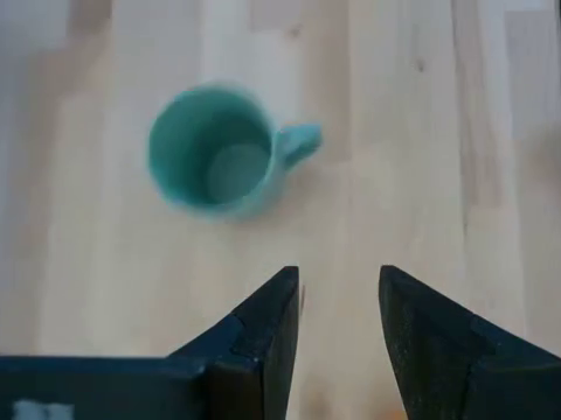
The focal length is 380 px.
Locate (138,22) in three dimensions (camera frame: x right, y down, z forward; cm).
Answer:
(-14.2, -18.8, 38.7)

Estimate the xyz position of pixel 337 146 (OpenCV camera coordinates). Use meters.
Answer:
(0.052, -0.058, 0.342)

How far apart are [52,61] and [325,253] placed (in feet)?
1.101

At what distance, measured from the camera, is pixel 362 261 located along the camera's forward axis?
1.068 feet

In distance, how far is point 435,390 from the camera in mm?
69

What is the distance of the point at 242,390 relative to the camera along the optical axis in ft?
0.153

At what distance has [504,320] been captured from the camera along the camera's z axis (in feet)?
0.996

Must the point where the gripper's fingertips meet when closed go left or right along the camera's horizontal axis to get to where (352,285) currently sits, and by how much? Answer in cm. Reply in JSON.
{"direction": "right", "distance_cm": 4.6}

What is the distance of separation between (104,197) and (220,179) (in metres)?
0.113

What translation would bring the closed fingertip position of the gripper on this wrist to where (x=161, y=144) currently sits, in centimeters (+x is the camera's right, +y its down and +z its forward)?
(-9.9, -6.6, 16.2)

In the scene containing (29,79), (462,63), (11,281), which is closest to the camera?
(462,63)

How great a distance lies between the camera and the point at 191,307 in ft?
1.116

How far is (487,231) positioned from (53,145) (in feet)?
1.358

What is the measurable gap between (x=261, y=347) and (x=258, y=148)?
300 mm

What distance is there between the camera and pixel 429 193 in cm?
32.6

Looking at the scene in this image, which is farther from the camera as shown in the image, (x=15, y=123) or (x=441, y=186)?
(x=15, y=123)

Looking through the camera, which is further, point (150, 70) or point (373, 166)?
point (150, 70)

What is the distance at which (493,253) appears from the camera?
0.312 metres

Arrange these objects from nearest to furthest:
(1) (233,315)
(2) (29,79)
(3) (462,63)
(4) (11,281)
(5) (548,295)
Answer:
(1) (233,315)
(5) (548,295)
(3) (462,63)
(4) (11,281)
(2) (29,79)

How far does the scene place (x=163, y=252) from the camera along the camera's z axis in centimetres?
35.0

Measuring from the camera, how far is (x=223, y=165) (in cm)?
35.3

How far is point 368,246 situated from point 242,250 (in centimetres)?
11.2

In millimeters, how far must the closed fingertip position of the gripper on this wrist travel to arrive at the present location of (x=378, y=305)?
229

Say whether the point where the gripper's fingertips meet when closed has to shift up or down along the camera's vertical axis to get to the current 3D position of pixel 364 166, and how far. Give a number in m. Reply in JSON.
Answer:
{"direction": "up", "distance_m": 0.059}

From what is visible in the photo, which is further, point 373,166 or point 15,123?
point 15,123

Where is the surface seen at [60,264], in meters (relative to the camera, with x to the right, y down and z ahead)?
(-0.205, 0.051, 0.362)
